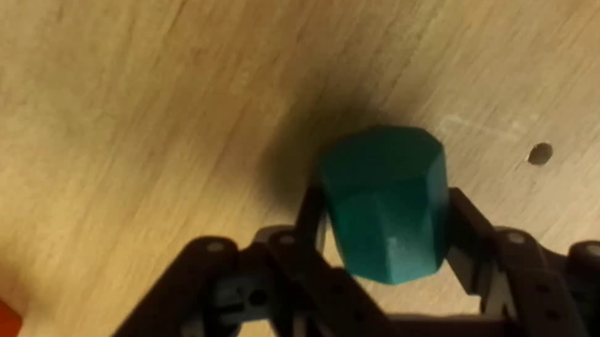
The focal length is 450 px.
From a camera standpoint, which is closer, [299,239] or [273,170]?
[299,239]

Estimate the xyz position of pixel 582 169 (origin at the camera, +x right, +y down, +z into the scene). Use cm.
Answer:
(11.4, 0.0, 18.3)

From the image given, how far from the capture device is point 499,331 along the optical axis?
0.304 feet

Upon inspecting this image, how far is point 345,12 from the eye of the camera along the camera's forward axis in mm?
139

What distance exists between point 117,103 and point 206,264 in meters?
0.06

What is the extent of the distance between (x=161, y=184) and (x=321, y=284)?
0.251 ft

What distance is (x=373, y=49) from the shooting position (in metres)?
0.15

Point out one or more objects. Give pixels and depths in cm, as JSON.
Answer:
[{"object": "green block", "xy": [390, 204], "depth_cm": 13.3}]

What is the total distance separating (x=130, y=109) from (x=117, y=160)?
0.02 meters

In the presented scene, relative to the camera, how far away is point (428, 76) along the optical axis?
15.3 centimetres

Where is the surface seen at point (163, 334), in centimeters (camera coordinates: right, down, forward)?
(-2.7, 3.2, 8.9)

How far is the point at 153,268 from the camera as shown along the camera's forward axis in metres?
0.17

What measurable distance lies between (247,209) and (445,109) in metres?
0.08

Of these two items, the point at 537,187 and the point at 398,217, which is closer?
the point at 398,217

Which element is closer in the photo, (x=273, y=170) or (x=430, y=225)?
(x=430, y=225)

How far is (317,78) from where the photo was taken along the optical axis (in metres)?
0.15

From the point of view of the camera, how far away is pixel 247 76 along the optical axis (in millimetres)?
142

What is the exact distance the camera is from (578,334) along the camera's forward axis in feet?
0.27
